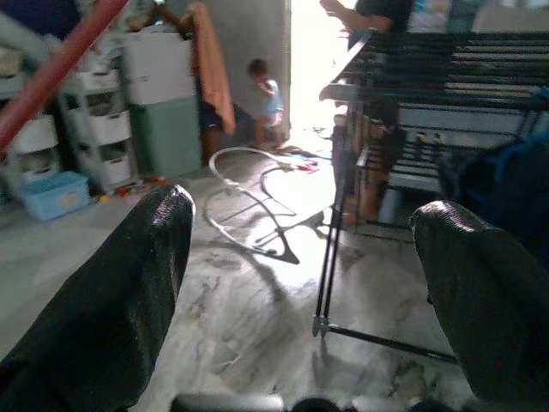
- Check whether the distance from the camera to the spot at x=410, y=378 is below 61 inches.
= yep
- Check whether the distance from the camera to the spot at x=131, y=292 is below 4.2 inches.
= yep
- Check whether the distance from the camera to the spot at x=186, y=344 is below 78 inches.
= yep
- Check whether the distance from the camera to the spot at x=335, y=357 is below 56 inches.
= yep
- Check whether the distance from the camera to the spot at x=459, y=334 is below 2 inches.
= nope
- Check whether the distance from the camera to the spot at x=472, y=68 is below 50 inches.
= yep
